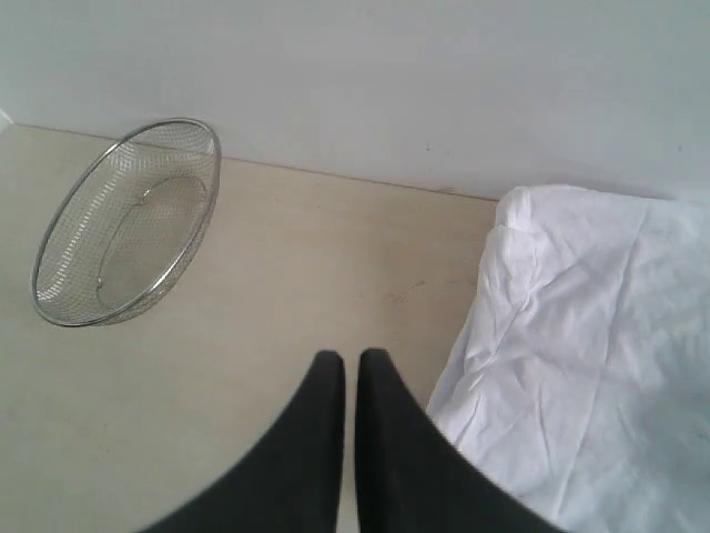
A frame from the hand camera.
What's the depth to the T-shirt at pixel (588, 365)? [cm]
43.5 centimeters
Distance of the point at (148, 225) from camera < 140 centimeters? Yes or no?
yes
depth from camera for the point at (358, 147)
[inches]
25.1 inches
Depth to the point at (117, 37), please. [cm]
65.0 centimeters
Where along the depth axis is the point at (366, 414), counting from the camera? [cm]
9.0 centimeters
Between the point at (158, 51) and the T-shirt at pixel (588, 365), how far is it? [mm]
560 millimeters
